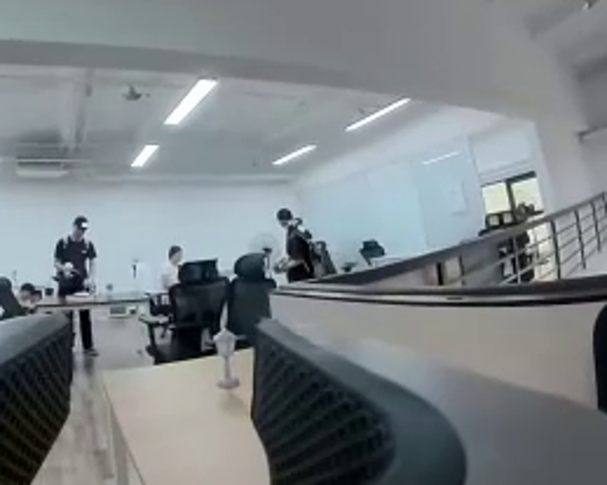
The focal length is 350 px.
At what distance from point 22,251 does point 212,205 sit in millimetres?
3301

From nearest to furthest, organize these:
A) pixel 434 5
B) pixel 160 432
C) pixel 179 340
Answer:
1. pixel 160 432
2. pixel 179 340
3. pixel 434 5

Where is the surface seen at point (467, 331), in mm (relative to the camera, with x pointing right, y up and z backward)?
(446, -244, -1022)

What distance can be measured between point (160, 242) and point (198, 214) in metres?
0.815

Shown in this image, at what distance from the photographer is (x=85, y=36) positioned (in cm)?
114.1

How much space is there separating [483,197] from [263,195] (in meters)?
3.604

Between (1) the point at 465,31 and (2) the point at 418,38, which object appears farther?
(1) the point at 465,31

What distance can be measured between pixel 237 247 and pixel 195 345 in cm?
385.0

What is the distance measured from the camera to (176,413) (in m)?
0.992

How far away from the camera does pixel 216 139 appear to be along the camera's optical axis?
18.731 ft

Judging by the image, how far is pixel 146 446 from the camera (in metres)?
0.799

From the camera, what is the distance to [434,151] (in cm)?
593.4

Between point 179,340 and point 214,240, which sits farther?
point 214,240

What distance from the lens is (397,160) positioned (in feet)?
20.947

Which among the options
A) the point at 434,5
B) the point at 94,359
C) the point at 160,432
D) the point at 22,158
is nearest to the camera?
the point at 160,432

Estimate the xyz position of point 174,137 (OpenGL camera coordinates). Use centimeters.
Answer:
(-202.1, 168.8, -530.5)

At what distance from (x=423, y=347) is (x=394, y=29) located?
2370 mm

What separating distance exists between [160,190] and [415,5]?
14.764 feet

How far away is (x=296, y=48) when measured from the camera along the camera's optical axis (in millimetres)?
1879

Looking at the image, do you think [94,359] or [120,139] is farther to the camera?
[120,139]

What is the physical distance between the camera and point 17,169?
165.96 inches

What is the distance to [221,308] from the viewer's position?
107.44 inches

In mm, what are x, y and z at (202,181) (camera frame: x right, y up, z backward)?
(-1690, 1024, -5912)
